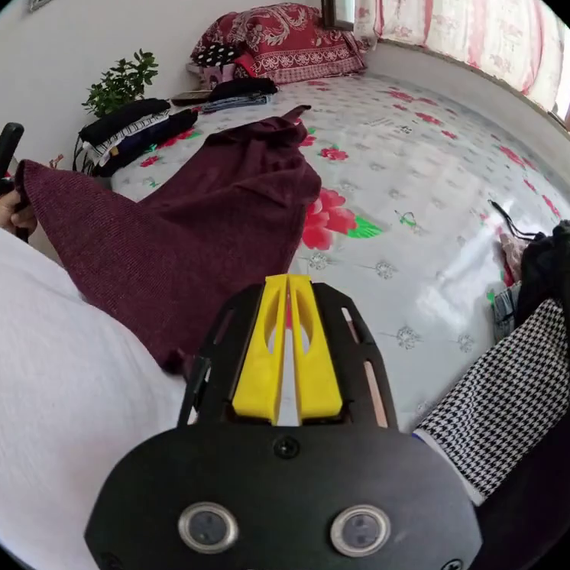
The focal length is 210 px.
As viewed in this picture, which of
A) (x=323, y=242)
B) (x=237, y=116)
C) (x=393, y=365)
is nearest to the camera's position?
(x=393, y=365)

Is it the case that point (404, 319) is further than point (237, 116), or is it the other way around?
point (237, 116)

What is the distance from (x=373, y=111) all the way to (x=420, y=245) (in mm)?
806

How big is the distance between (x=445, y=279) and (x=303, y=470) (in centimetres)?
41.5

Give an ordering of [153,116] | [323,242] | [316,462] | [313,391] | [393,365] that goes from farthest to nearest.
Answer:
[153,116]
[323,242]
[393,365]
[313,391]
[316,462]

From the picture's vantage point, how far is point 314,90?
0.92 metres

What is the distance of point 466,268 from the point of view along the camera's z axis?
339mm

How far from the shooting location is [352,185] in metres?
0.46

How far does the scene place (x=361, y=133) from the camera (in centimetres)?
61.0

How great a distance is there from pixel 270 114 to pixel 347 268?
0.79m

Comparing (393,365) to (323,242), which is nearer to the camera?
(393,365)

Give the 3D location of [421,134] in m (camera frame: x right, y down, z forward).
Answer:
(0.549, -0.589, 0.626)

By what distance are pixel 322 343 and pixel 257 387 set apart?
2.9 cm

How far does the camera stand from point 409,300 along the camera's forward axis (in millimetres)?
319

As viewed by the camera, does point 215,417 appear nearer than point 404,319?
Yes

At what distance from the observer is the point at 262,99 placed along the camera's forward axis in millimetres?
797

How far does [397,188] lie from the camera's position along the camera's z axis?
0.45m

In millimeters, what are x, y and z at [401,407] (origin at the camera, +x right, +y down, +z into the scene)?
(163, 170, 247)

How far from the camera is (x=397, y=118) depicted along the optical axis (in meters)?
0.71

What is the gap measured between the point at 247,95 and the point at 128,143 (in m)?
0.60

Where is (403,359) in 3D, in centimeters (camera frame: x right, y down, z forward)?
(17.5, 10.9, 27.9)

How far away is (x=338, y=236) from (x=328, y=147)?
1.205ft

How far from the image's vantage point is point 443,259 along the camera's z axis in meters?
0.35
